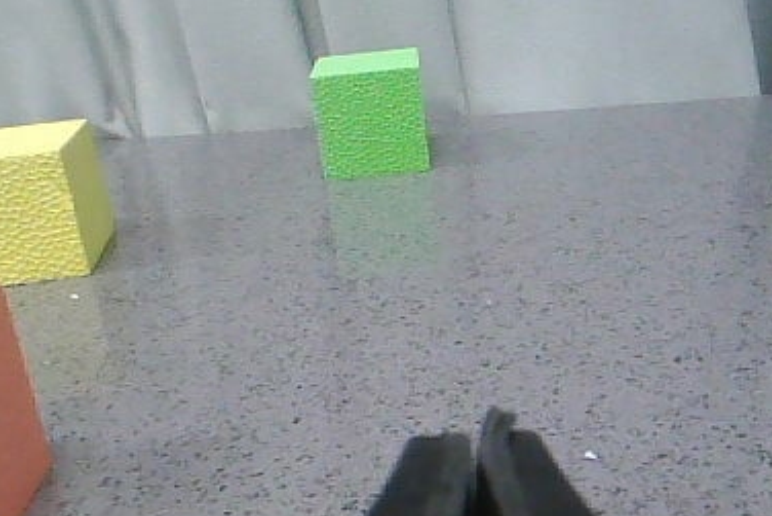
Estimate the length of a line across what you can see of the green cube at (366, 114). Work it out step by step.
Real size ≈ 5.8 cm
Edges: (317, 120), (421, 108)
Size in the image = √((421 − 317)² + (120 − 108)²) = 105 px
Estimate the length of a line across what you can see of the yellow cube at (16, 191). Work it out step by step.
Real size ≈ 7.3 cm
Edges: (9, 129), (26, 280)
Size in the image = √((26 − 9)² + (280 − 129)²) = 152 px
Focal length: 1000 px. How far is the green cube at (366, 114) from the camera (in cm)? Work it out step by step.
Depth = focal length × real size ÷ size in the image = 1000 × 5.8 ÷ 105 = 55.2 cm
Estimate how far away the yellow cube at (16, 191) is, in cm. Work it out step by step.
Depth = focal length × real size ÷ size in the image = 1000 × 7.3 ÷ 152 = 48.0 cm
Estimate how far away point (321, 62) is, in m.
0.584
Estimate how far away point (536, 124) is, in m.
0.652
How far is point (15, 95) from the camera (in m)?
0.714
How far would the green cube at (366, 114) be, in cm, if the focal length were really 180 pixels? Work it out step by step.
Depth = focal length × real size ÷ size in the image = 180 × 5.8 ÷ 105 = 9.9 cm
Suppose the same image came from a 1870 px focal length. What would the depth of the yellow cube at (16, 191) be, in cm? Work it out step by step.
Depth = focal length × real size ÷ size in the image = 1870 × 7.3 ÷ 152 = 89.8 cm
